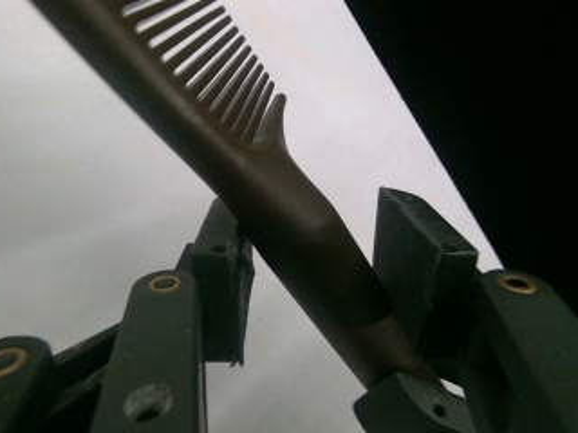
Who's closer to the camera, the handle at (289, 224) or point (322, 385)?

When the handle at (289, 224) and point (322, 385) are compared by distance to the camera, the closer is the handle at (289, 224).

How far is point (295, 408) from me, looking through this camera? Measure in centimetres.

From the lens, point (295, 408) is about 18.2 cm away.

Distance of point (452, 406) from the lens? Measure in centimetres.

Point (452, 406) sits 8.0 cm from the camera.

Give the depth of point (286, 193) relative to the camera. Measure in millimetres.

Point (286, 193) appears at a camera distance of 86 mm.

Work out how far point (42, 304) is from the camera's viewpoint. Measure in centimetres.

The camera is separated from point (42, 304) by 12.9 cm.

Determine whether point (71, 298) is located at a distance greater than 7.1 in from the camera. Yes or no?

no

